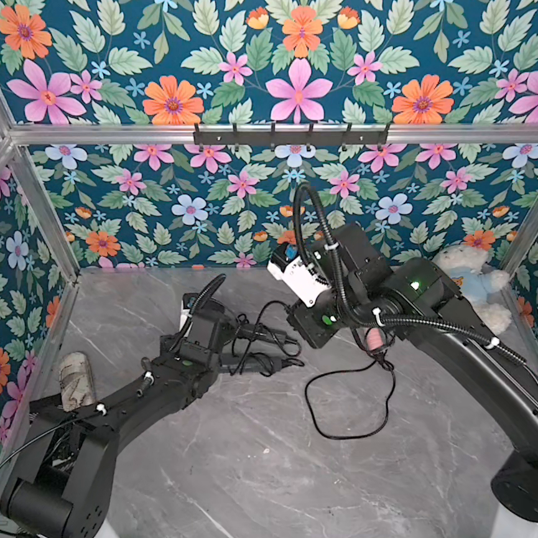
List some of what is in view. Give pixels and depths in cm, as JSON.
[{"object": "black hook rail", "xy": [235, 138], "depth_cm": 93.4}]
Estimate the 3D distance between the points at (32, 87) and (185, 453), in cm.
77.8
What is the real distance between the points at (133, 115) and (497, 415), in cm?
85.5
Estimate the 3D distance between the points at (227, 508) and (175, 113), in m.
0.785
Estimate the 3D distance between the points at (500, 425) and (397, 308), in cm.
16.4
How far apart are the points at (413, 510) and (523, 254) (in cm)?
74.2
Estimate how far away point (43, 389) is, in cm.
102.5
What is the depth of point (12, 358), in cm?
101.6
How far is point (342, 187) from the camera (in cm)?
107.7
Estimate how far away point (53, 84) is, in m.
0.880
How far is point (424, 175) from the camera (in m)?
1.048
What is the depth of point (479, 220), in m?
1.145
